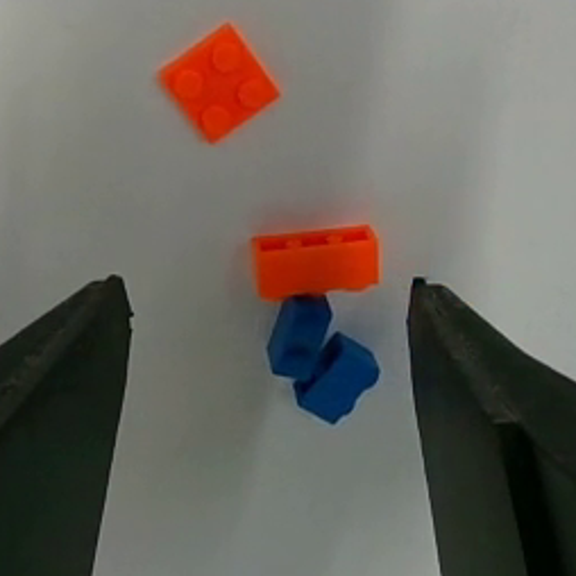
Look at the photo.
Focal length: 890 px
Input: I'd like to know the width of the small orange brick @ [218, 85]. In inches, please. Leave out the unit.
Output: 0.6
